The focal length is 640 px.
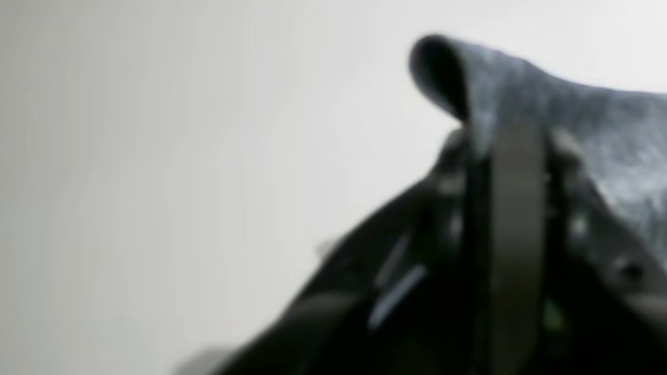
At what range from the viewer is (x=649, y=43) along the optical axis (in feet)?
0.88

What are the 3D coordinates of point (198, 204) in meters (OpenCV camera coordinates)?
(-0.054, 0.008, 0.294)

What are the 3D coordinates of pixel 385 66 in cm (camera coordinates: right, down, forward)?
(2.5, -5.5, 30.0)

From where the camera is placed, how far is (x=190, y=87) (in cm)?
32.1

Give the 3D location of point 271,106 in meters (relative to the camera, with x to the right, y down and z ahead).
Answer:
(-0.025, -0.036, 0.306)

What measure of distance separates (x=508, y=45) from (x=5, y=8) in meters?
0.25

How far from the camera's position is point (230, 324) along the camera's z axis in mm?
268

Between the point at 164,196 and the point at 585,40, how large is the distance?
0.646 feet

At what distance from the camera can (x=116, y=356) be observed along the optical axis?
0.27 m

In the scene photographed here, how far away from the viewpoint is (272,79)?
31.2 centimetres

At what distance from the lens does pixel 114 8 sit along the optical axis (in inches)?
13.82

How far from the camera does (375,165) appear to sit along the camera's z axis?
11.03 inches

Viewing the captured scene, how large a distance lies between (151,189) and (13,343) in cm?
7.8

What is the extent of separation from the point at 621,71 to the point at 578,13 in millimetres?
37

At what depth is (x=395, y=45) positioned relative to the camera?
303mm

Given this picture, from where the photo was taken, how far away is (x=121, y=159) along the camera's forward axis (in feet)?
1.03

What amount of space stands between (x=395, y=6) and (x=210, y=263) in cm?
14.4
